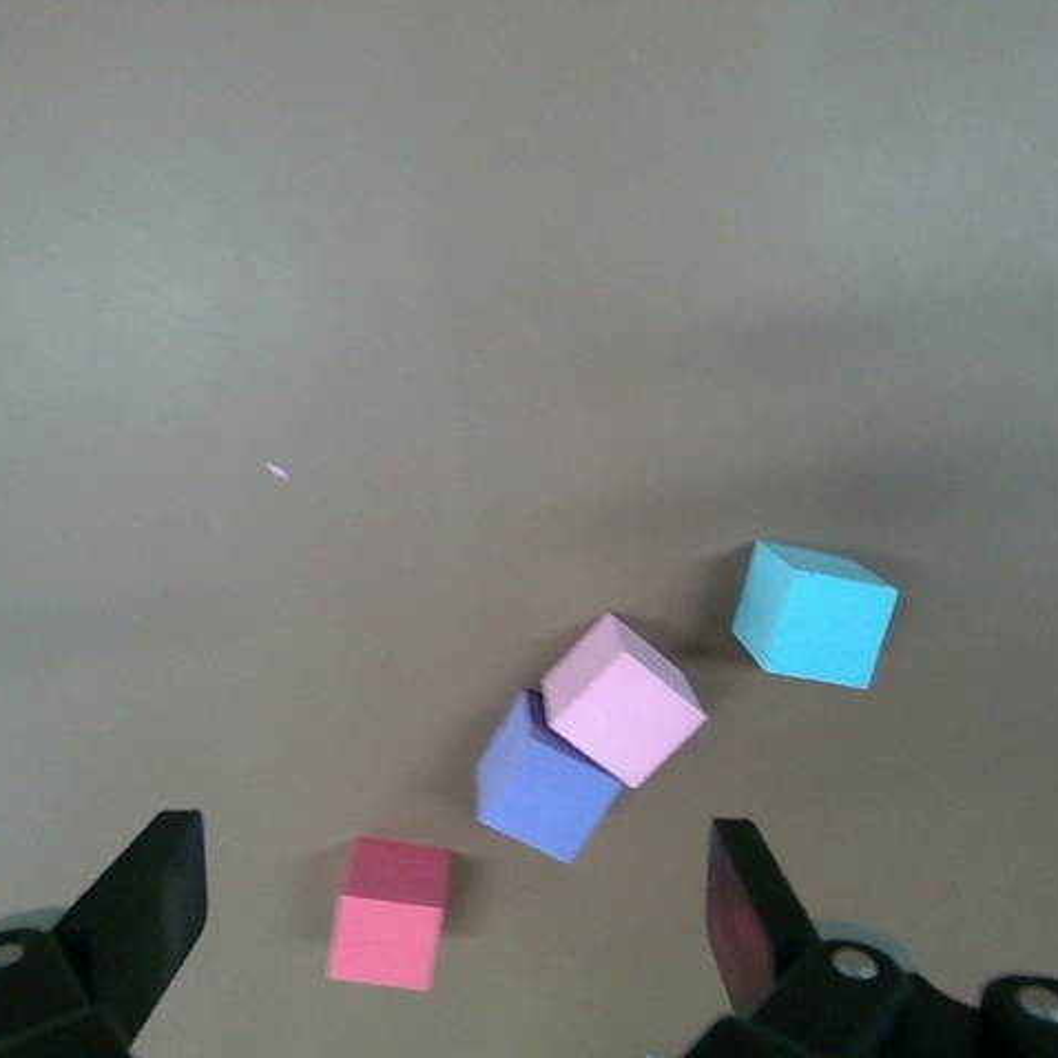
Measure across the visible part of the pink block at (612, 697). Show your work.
True span ≈ 8.0 cm
Opposite edges: (567, 655), (671, 751)
Span in the image = √((671 − 567)² + (751 − 655)²) = 142 px
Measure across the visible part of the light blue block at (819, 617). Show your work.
True span ≈ 7.8 cm
Opposite edges: (743, 596), (883, 636)
Span in the image = √((883 − 743)² + (636 − 596)²) = 146 px
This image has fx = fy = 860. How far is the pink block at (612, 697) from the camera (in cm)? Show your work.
Depth = focal length × true span ÷ span in the image = 860 × 8.0 ÷ 142 = 48.5 cm
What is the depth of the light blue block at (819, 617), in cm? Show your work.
Depth = focal length × true span ÷ span in the image = 860 × 7.8 ÷ 146 = 45.9 cm
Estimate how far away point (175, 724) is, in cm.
52.7
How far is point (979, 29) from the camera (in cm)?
43.7
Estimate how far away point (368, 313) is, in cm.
46.6
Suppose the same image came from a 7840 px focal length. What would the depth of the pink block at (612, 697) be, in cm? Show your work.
Depth = focal length × true span ÷ span in the image = 7840 × 8.0 ÷ 142 = 441.7 cm
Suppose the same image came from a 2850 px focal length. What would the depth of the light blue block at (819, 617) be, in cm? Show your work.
Depth = focal length × true span ÷ span in the image = 2850 × 7.8 ÷ 146 = 152.3 cm
